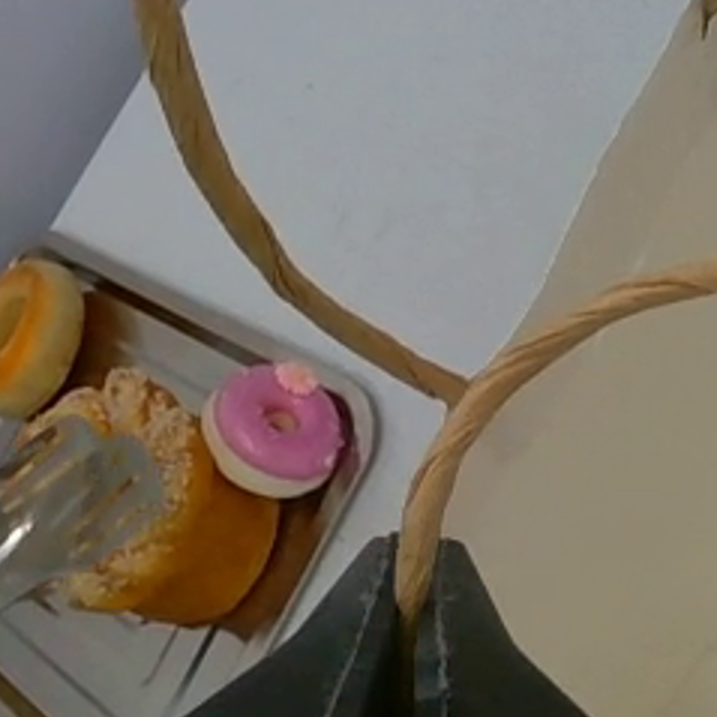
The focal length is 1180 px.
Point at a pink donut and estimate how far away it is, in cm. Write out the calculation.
Position in the image: (274, 430)
Opposite edges: (246, 374), (305, 492)
Apparent span = √((305 - 246)² + (492 - 374)²) = 132 px
Real span ≈ 6.5 cm
Distance from the camera = focal length · real span / apparent span = 1180 · 6.5 / 132 = 58.1 cm
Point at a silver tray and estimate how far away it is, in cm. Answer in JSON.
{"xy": [76, 685], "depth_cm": 64.2}
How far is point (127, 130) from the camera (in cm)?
76.8
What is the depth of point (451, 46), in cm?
64.7
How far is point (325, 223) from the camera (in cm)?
65.4
